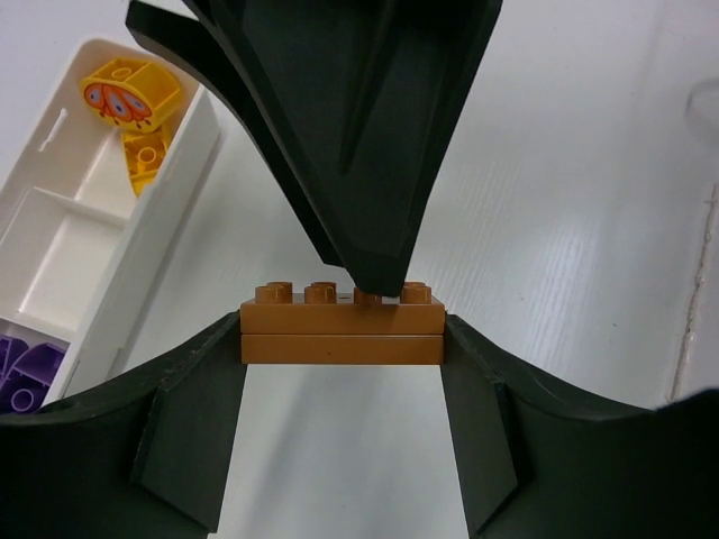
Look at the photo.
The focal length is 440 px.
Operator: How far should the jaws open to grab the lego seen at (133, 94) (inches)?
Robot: Roughly 2.2 inches.
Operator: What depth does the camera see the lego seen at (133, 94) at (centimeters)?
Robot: Roughly 29.5 centimeters.
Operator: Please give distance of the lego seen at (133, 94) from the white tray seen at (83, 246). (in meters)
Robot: Roughly 0.120 meters.
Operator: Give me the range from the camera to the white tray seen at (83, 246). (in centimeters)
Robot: Roughly 33.0 centimeters.
